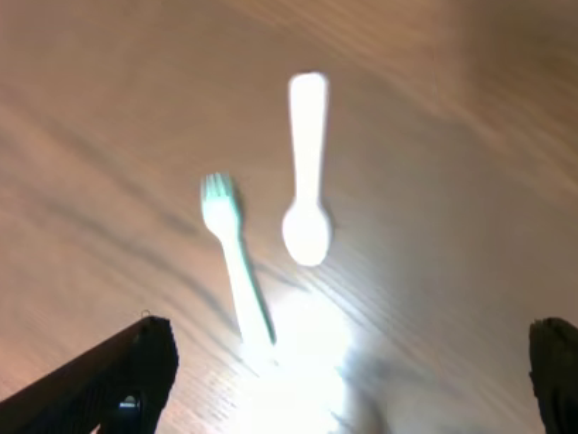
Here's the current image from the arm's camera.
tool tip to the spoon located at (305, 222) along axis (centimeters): 26.1
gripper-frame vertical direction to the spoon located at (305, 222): down
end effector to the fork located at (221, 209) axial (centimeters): 27.3
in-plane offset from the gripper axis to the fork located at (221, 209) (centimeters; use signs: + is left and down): 10.7, 12.5
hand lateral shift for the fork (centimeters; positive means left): 10.7
